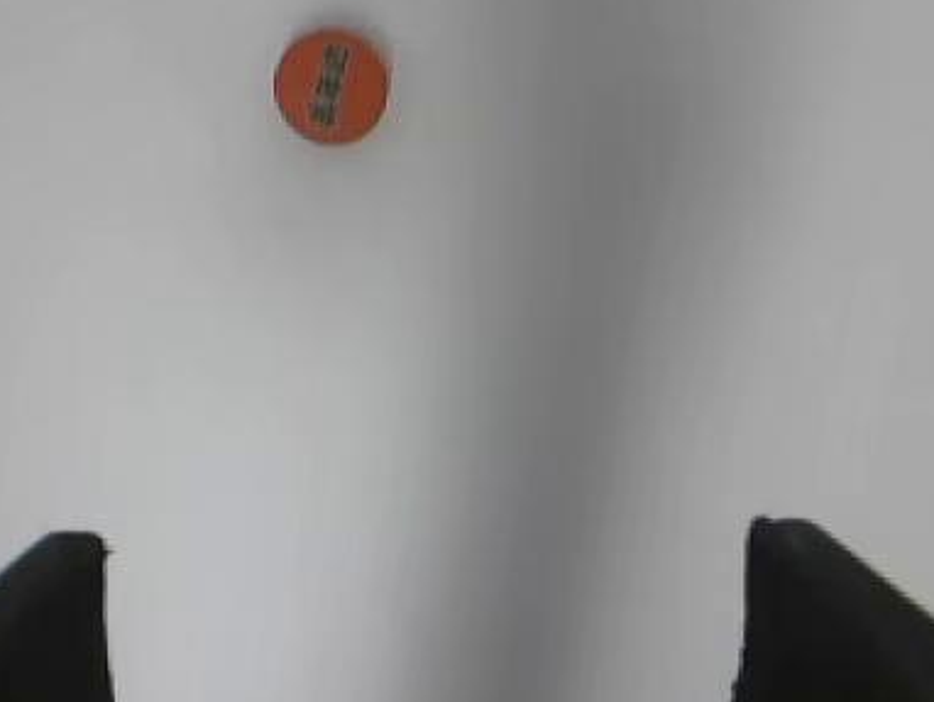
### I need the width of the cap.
Best guess: 2.9 cm.

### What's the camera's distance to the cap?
30.1 cm or so.

